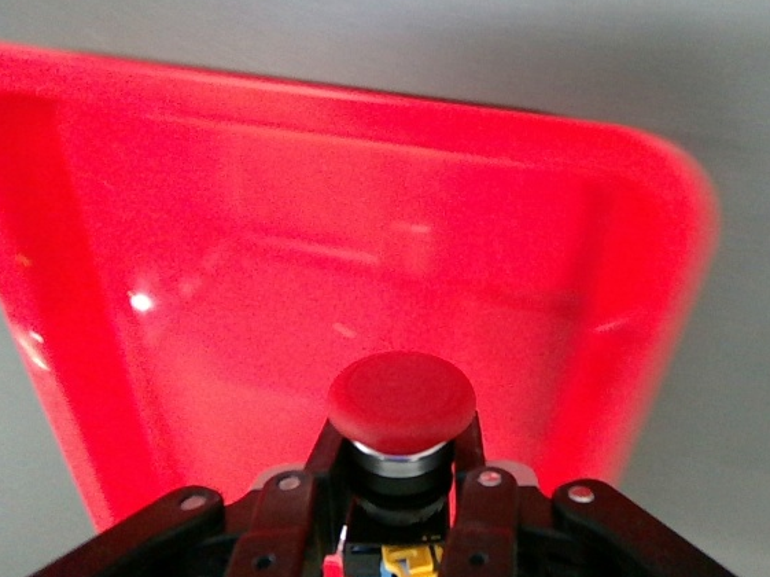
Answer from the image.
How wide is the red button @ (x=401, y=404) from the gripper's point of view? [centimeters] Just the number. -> 3.8
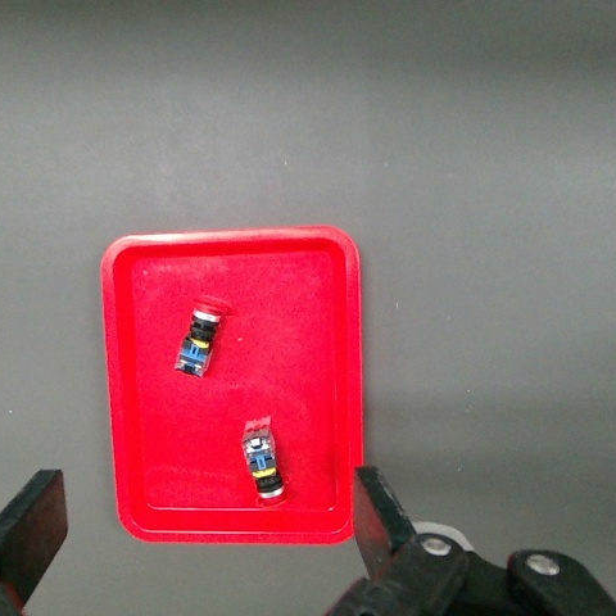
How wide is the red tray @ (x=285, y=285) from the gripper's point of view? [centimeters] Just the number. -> 26.7
